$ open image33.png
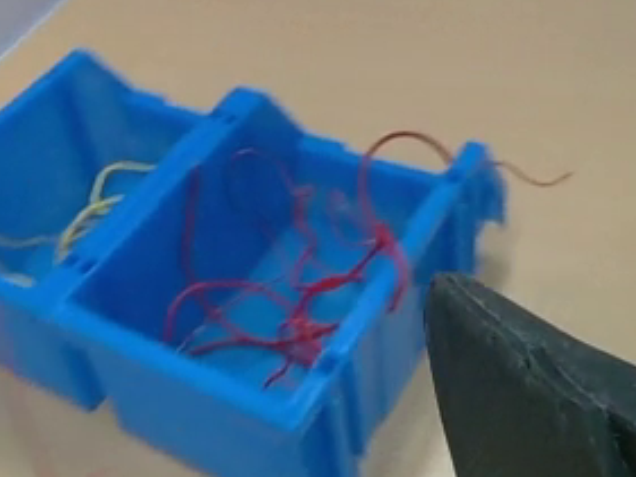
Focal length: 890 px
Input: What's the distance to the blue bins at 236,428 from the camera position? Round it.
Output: Around 16 inches.
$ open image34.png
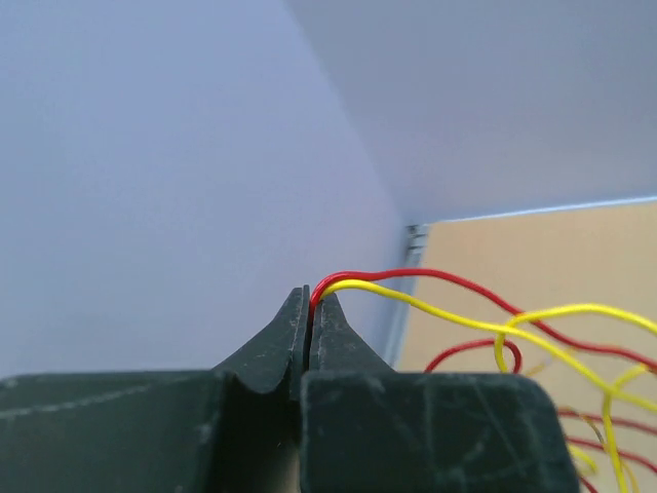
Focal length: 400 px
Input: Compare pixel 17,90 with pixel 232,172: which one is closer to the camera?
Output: Pixel 17,90.
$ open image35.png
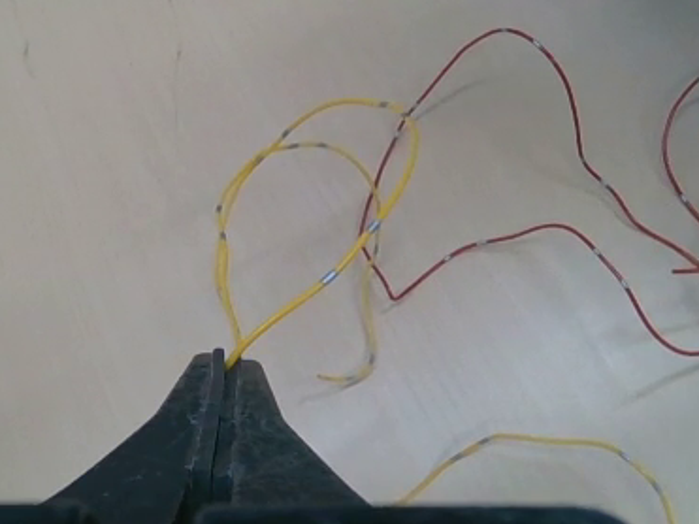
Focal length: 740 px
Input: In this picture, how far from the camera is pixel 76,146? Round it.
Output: Around 13 inches.
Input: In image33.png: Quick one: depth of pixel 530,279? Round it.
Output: Around 22 inches.
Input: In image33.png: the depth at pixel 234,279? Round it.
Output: Around 22 inches.
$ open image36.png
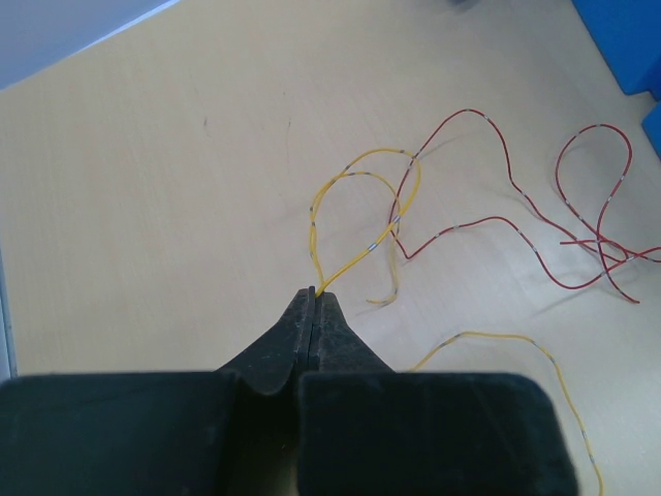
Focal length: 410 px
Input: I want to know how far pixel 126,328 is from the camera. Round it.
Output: Around 13 inches.
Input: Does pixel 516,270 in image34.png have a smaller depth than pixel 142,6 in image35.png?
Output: Nope.
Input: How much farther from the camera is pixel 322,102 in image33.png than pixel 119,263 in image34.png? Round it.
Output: 15 inches.
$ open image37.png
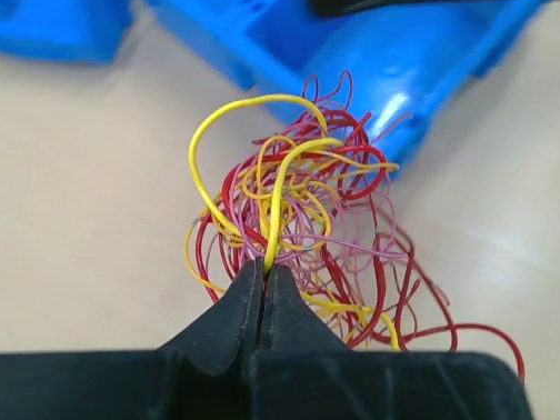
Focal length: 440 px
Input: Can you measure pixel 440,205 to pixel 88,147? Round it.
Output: Around 13 inches.
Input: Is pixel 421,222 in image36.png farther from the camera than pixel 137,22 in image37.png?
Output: Nope.
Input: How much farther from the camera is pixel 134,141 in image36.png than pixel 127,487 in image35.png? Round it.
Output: 12 inches.
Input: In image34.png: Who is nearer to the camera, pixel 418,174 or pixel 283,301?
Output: Pixel 283,301.
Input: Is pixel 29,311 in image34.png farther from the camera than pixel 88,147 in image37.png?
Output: Nope.
